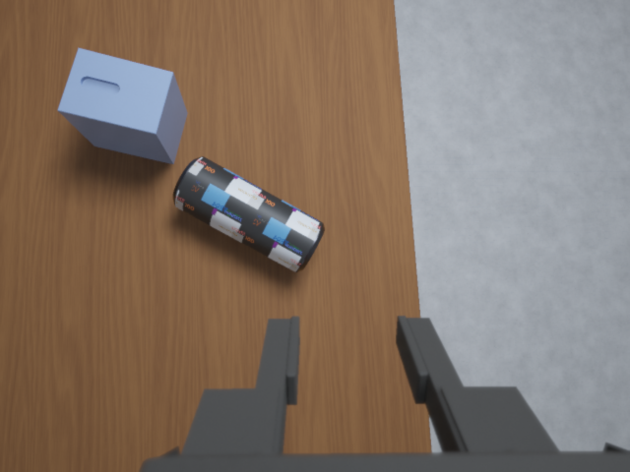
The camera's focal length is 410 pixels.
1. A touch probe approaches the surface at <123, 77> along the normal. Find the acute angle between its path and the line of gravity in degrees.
0
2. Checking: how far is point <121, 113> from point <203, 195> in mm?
89
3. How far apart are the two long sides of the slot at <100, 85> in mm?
10
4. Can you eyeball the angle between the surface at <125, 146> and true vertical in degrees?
0
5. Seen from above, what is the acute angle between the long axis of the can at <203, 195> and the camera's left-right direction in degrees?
28
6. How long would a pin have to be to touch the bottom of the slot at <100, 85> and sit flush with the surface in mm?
4
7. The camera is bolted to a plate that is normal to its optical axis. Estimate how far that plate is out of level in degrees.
12
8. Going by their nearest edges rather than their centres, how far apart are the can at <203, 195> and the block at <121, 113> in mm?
26
